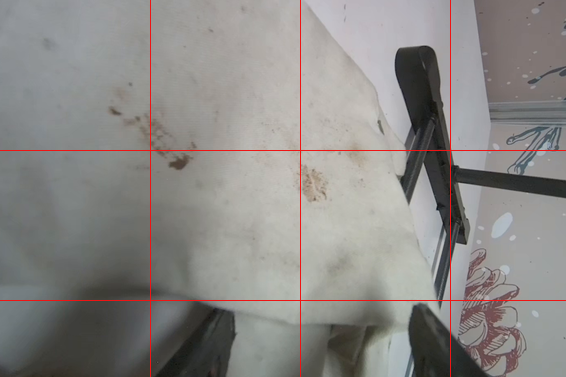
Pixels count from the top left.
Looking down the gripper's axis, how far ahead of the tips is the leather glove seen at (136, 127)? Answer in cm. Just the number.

1.7

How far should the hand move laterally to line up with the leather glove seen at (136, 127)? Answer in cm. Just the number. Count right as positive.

-5.7

